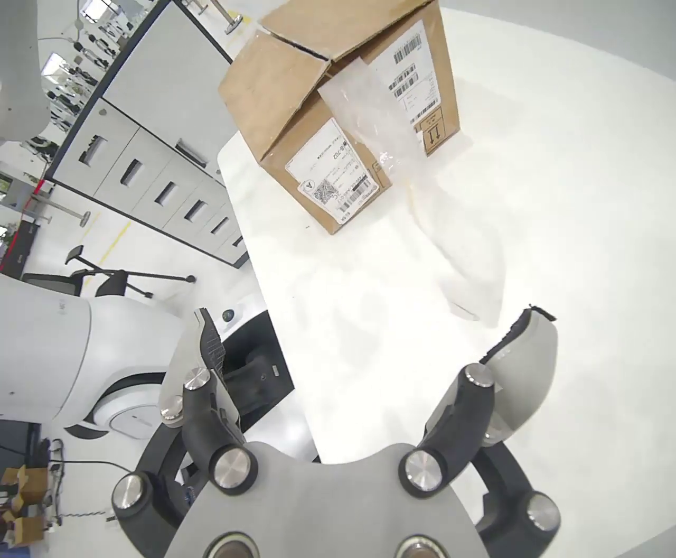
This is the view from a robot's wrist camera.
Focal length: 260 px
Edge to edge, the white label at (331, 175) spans 8.4cm.
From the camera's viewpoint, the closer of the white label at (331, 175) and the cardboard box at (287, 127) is the cardboard box.
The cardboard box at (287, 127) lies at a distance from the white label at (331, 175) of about 8.2cm.
